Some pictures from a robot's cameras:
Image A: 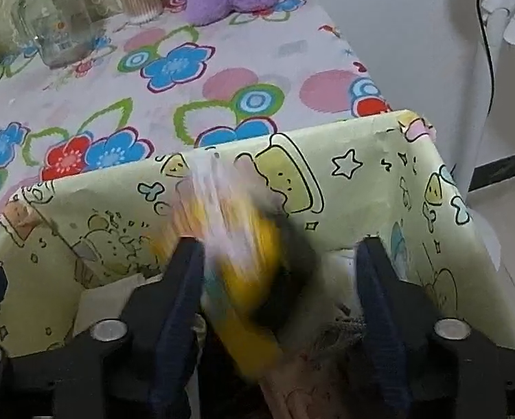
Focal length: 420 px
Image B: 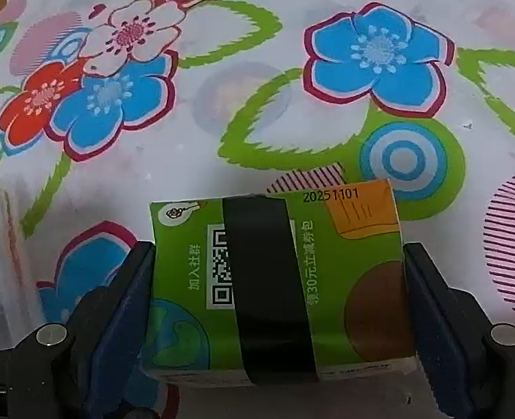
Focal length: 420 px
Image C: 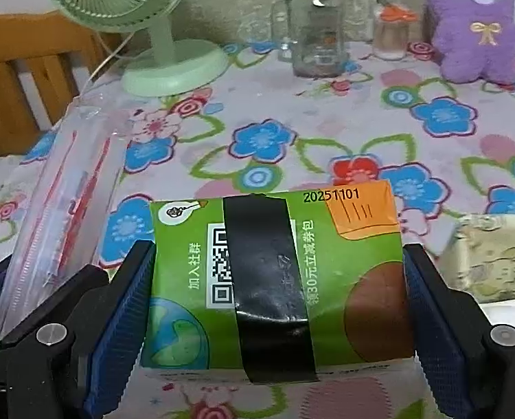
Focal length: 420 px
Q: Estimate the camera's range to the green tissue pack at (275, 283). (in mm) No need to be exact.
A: About 105 mm from the camera.
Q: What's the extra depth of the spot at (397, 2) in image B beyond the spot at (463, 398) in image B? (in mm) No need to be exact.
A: About 138 mm.
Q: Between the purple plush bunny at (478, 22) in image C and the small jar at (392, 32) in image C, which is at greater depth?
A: It's the small jar.
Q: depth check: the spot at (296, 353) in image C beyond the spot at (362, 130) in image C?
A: no
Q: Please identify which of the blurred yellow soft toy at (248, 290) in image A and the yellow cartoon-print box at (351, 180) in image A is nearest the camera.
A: The blurred yellow soft toy is closer.
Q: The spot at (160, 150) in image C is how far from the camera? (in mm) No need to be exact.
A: The spot at (160, 150) in image C sits about 477 mm away.
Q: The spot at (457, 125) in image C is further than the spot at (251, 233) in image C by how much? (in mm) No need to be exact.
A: My estimate is 330 mm.
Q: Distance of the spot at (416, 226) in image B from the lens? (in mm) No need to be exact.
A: It's roughly 142 mm from the lens.
